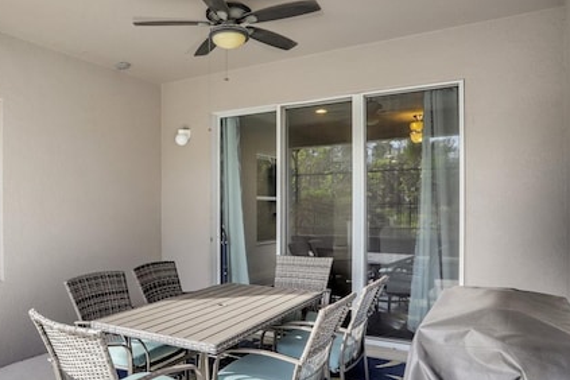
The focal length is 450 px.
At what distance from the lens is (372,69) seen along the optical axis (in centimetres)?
440

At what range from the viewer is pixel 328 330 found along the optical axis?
2380 mm

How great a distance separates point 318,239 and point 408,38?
2.07 m

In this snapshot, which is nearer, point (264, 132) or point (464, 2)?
point (464, 2)

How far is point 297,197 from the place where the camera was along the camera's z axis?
15.8 ft

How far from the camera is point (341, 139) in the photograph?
4.60m

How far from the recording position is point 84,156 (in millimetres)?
4452

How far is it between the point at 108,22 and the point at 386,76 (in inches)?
98.8

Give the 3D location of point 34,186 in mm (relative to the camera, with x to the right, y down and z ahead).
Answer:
(-2313, -31, 3956)

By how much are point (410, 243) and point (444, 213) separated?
0.39m

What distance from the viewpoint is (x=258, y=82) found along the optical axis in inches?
195

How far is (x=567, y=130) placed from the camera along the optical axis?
11.5 feet

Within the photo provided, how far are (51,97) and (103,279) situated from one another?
199cm

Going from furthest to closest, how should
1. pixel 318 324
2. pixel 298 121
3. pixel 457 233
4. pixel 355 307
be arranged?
pixel 298 121 > pixel 457 233 > pixel 355 307 > pixel 318 324

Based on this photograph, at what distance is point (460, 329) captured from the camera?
155 centimetres

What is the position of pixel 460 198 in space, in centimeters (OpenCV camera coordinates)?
(149, 8, 407)

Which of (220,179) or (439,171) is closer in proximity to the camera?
(439,171)

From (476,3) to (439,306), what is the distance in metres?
2.63

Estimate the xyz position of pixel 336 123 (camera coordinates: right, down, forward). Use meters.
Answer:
(0.50, -0.67, 4.65)

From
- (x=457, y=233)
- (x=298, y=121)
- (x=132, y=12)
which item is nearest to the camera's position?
(x=132, y=12)

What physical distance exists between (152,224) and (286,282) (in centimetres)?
204

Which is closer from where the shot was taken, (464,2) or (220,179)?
(464,2)

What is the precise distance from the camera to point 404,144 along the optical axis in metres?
4.31
